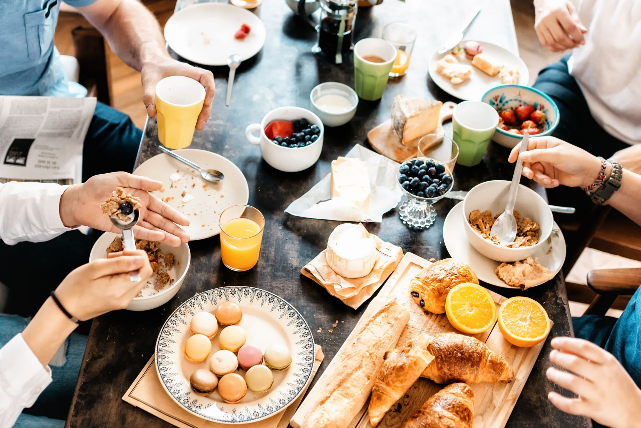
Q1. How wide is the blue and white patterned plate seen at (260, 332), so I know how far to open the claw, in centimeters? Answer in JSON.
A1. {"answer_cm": 23.4}

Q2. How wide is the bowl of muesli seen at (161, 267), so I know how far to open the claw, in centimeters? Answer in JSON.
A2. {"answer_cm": 15.0}

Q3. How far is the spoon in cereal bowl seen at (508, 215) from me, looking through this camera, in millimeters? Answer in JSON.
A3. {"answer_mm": 1216}

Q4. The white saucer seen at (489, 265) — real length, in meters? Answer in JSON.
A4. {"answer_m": 0.208}

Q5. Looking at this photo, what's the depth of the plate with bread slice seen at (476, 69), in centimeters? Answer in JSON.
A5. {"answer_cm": 154.1}

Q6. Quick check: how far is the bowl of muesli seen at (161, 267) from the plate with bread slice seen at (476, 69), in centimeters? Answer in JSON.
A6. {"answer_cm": 81.9}

